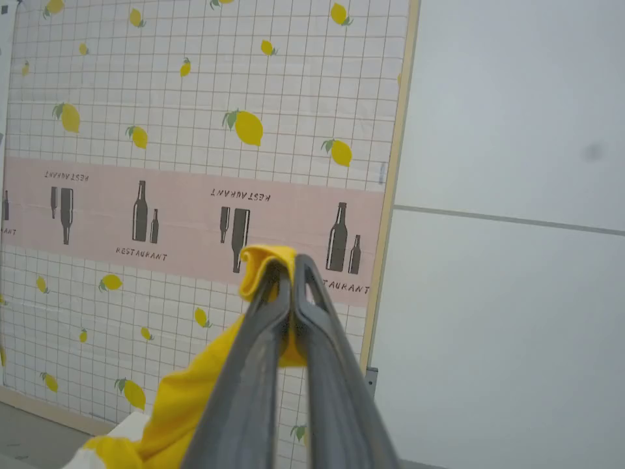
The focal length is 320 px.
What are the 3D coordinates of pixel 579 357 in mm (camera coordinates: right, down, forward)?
(763, 352, 965)

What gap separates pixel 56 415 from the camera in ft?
3.317

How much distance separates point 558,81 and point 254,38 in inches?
33.50

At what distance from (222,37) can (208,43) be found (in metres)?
0.044

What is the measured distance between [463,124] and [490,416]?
875mm

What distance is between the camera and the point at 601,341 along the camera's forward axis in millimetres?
956

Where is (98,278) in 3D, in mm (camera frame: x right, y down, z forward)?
(-672, 139, 944)

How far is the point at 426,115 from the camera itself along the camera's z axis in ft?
3.200

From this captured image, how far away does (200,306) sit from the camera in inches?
35.81

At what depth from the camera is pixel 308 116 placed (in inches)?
32.88

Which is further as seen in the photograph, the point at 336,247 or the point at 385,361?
the point at 385,361

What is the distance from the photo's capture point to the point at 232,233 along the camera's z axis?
88.3 centimetres

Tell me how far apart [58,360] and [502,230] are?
1471 mm

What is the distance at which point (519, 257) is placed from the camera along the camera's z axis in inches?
38.22

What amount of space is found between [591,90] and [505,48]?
25.8 cm

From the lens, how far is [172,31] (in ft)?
2.819

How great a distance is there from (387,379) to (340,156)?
70.8 cm

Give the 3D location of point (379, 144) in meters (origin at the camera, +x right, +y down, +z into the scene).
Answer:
(0.168, -0.224, 0.819)

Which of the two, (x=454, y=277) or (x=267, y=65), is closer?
(x=267, y=65)

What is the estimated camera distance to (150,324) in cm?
93.4
